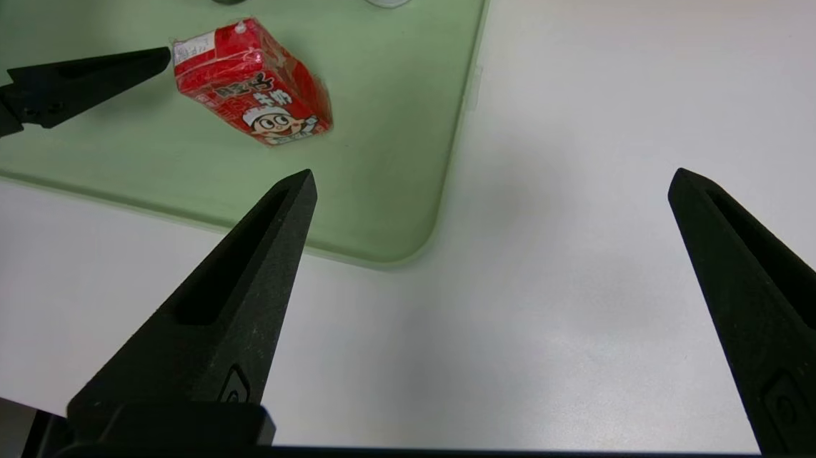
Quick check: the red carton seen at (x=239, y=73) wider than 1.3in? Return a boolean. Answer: true
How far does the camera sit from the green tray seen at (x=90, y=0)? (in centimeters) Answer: 35.1cm
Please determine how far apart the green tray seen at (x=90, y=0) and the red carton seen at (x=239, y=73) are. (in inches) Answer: 9.0in
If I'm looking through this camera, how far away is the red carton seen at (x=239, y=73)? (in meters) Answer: 0.227m
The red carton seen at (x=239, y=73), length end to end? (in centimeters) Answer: 8.5cm
